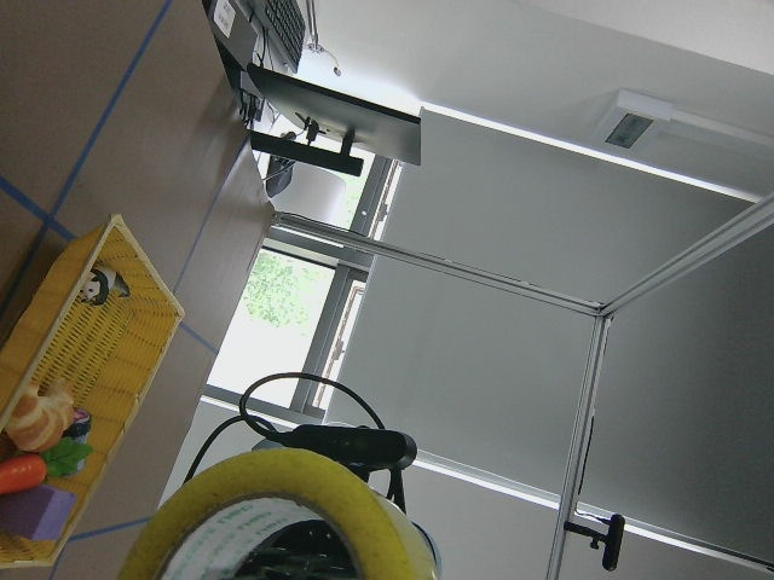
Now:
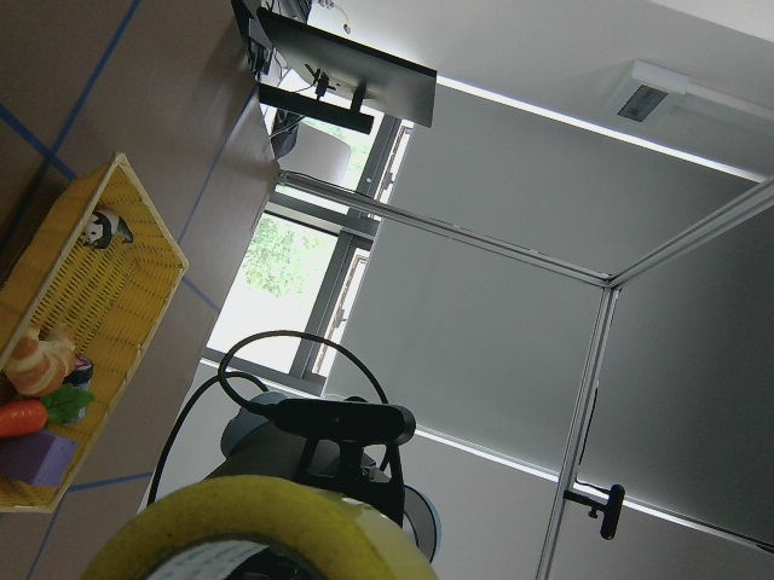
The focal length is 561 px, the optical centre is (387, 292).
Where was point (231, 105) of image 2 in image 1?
[224, 156]
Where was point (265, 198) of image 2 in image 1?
[260, 240]
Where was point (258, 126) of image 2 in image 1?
[251, 172]
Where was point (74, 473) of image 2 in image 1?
[74, 524]
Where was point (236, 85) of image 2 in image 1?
[228, 136]
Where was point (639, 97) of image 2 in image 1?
[625, 124]
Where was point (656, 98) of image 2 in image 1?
[642, 125]
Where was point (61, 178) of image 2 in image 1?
[59, 239]
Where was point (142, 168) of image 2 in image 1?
[137, 222]
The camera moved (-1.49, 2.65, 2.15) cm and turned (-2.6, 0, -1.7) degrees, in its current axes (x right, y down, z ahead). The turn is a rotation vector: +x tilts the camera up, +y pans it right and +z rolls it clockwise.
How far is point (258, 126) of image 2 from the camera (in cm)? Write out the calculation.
Same point in image 1: (251, 172)
Lens distortion: small
Corrected for the turn = (251, 172) rotated by (2.6, 0, 1.7) degrees = (254, 141)
Disparity in y = 141 - 126 = 15 px
Pixels from centre = 141 - 292 = -151 px
Depth = (focal length * move down - pixels from centre * move ahead) / disparity = (561 * 2.65 - (-151) * 2.15) / 15 = (1486.65 - (-324.65)) / 15 = 1811.3 / 15 = 120.8 cm
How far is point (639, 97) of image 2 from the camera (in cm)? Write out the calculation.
Same point in image 1: (625, 124)
Lens distortion: small
Corrected for the turn = (625, 124) rotated by (2.6, 0, 1.7) degrees = (634, 103)
Disparity in y = 103 - 97 = 6 px, too small to triangulate
Depth ~ 249.0 cm
